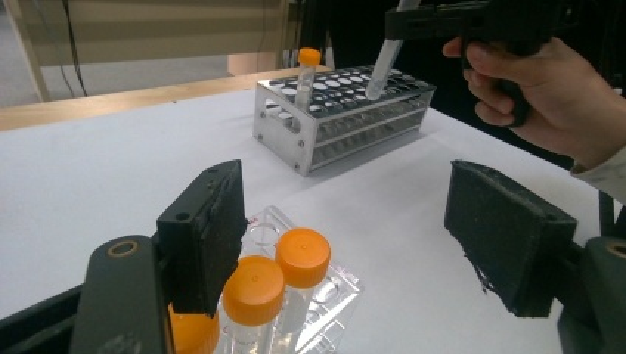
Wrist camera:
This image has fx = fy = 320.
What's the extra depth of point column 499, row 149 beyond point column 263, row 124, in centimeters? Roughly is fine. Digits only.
11
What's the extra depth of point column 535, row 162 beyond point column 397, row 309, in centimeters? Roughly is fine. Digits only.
23
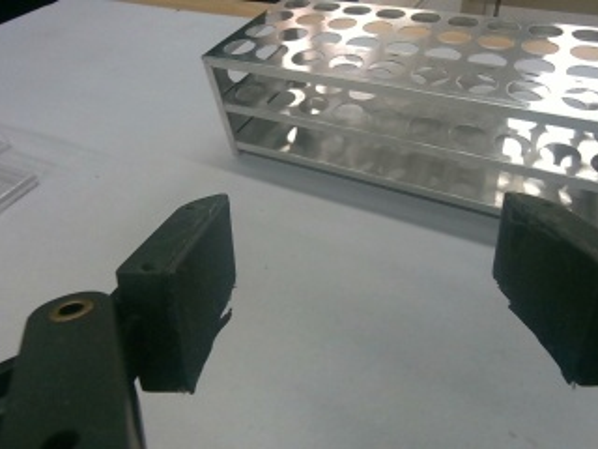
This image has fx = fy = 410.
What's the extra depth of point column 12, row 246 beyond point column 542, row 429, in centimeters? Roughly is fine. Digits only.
11
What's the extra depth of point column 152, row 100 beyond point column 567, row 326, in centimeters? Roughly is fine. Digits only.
30
